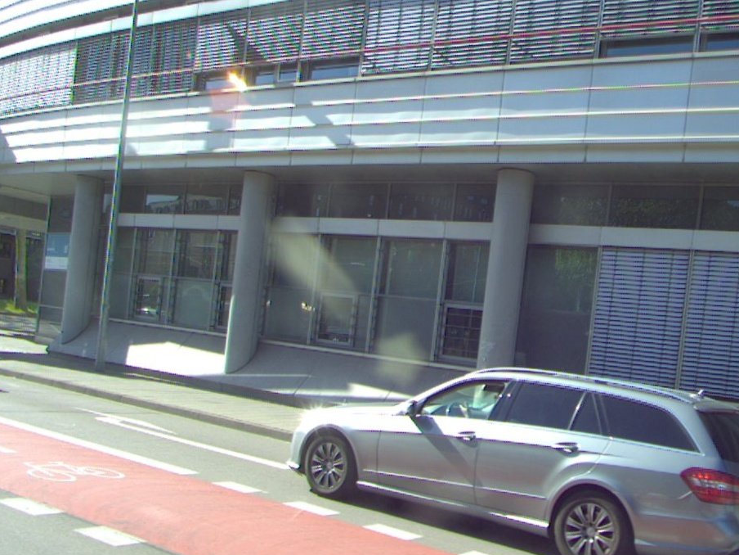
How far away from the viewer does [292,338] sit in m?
16.9

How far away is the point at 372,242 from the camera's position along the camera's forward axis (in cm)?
1622

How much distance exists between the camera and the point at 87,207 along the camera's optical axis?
2092 centimetres

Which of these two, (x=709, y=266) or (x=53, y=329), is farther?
(x=53, y=329)

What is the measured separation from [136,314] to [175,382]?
11.1 ft

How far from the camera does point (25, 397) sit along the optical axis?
535 inches

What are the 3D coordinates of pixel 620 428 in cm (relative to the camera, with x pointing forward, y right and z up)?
(622, 201, -116)

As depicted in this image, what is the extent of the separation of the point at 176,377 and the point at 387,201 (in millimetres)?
5869

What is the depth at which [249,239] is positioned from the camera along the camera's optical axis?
16879mm

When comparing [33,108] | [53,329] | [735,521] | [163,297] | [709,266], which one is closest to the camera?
[735,521]

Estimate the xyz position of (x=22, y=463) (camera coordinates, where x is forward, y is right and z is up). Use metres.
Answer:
(8.15, -3.27, -1.73)

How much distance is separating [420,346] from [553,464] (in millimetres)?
8583

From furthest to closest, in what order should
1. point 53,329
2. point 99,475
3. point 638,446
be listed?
point 53,329 → point 99,475 → point 638,446

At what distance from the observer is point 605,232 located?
41.7 ft

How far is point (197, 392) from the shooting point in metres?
16.1

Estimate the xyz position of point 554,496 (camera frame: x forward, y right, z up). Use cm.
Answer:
(630, 150, -170)

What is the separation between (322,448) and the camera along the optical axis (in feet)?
26.4

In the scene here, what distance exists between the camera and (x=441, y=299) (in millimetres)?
14634

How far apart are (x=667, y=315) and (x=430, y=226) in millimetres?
4674

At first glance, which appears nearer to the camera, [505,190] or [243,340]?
[505,190]

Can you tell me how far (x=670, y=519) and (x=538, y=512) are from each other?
111 centimetres

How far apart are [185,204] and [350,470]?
1289 centimetres

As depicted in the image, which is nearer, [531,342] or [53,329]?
[531,342]
